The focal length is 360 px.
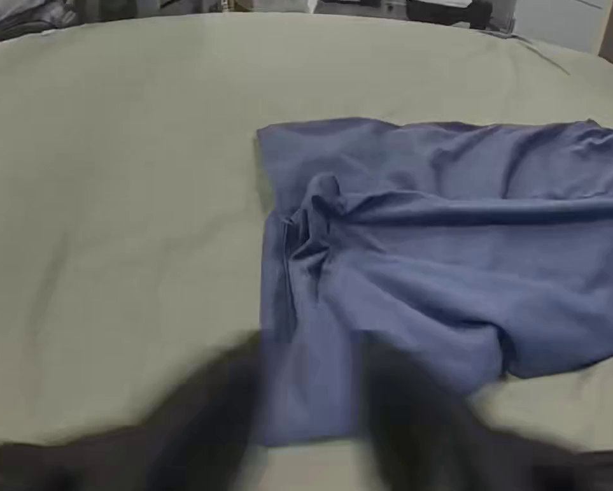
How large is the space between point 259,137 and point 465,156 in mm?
217

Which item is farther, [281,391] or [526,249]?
[526,249]

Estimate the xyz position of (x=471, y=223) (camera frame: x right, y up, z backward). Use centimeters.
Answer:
(13.5, 1.4, -27.8)

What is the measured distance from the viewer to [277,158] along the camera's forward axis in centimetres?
32.7

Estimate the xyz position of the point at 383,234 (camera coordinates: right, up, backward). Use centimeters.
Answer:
(5.8, 0.8, -27.2)

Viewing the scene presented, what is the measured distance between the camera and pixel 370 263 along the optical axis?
24.7cm

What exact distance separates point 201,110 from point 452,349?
14.61 inches

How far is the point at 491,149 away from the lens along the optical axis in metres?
0.359

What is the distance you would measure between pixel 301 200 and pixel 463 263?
0.440 ft

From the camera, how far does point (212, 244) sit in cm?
26.5

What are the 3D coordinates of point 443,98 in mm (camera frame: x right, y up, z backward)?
(200, 206, -467)

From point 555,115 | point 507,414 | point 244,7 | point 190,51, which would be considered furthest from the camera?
point 244,7

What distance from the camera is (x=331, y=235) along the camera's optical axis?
0.268 metres

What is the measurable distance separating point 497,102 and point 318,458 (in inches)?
20.70

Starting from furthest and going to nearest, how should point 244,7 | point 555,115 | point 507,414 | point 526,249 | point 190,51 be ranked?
point 244,7, point 190,51, point 555,115, point 526,249, point 507,414

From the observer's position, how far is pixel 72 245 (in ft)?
0.831

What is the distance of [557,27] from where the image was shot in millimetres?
2275

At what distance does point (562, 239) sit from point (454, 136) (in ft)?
0.570

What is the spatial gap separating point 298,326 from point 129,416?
114 mm

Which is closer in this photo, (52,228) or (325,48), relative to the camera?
(52,228)

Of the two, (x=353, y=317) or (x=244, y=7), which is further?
(x=244, y=7)

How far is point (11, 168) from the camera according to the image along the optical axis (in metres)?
0.313

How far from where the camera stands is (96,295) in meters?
0.227
